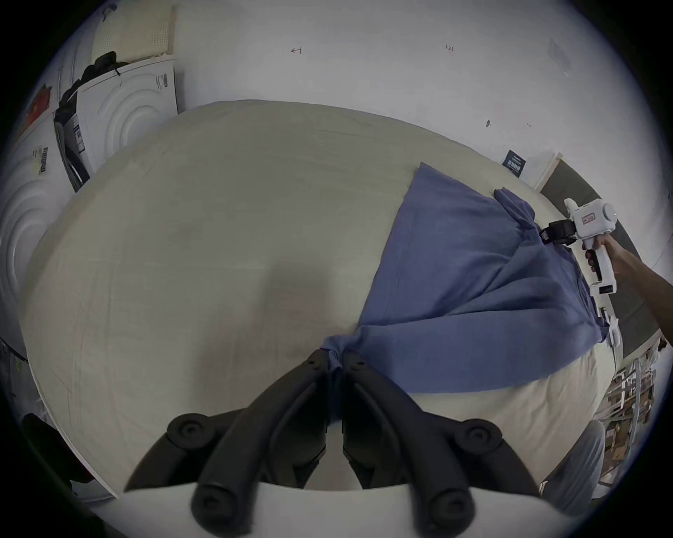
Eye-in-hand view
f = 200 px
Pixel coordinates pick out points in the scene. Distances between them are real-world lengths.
Between pixel (404, 156) and pixel (184, 151), the distance is 17.0 inches.
Pixel (284, 195) lies at roughly 7.8 inches from the camera.
A straight line from pixel (375, 124) to pixel (207, 169) would be 21.6 inches long.
Measured from the camera, the closer of pixel (207, 169) and pixel (404, 156) is pixel (207, 169).
From the lens, pixel (439, 115) is about 26.8 inches away.
The camera sees pixel (375, 124) at a depth of 20.7 inches.
Seen from the camera, pixel (184, 151) lies at a depth of 10.1 inches.
